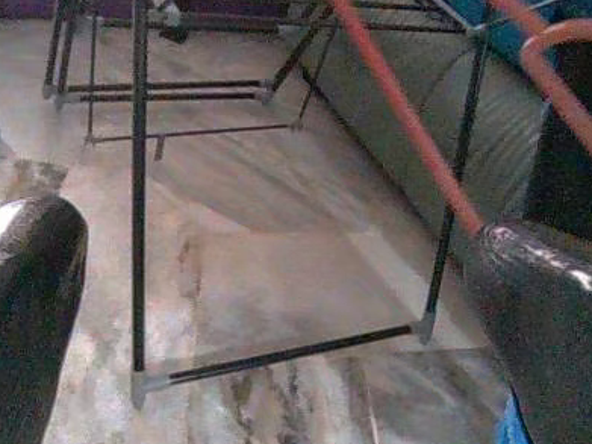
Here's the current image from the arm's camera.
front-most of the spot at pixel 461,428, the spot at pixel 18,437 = spot at pixel 18,437
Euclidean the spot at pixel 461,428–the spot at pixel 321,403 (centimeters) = 24
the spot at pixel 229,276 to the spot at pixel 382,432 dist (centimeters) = 38
